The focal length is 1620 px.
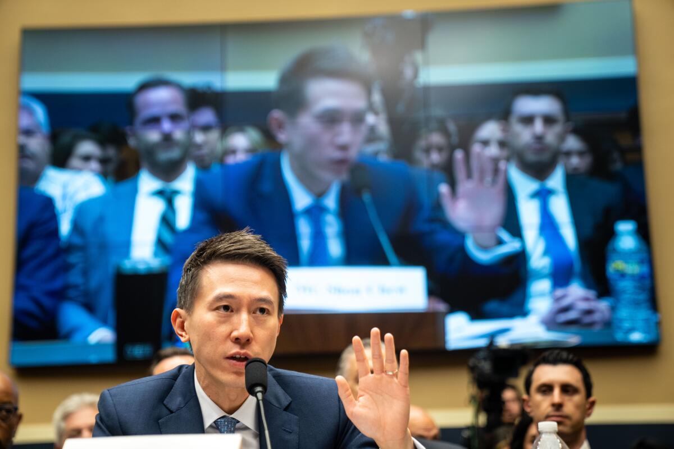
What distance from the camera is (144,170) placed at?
1210 centimetres

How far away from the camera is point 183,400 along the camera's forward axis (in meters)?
3.70

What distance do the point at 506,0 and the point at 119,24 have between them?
3045 mm

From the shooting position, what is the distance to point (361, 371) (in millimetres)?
3531

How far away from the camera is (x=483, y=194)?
1186 centimetres

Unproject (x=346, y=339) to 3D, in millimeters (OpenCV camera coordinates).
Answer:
(66, 819, 11477)

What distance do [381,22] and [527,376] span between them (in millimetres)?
5653

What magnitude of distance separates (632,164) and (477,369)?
4.56 m

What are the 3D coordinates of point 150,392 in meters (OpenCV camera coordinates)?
(-0.43, 0.39, 3.74)

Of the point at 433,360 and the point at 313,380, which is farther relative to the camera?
the point at 433,360

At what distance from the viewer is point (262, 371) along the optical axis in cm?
327

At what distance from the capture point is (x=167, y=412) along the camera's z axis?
367cm

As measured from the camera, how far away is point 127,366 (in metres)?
11.9

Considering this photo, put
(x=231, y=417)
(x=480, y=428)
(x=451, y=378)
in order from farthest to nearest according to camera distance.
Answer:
(x=451, y=378) > (x=480, y=428) > (x=231, y=417)

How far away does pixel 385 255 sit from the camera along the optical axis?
11.7 meters

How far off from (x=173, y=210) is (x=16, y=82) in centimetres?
196

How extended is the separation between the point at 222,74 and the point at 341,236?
158 cm

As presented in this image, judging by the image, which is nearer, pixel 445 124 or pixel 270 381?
pixel 270 381

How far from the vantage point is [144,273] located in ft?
38.6

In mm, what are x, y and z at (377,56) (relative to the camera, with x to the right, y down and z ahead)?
(307, -1268, 12195)

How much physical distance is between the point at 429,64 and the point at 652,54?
1.81 m

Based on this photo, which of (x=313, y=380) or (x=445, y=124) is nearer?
(x=313, y=380)

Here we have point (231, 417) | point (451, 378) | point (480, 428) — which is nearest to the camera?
point (231, 417)
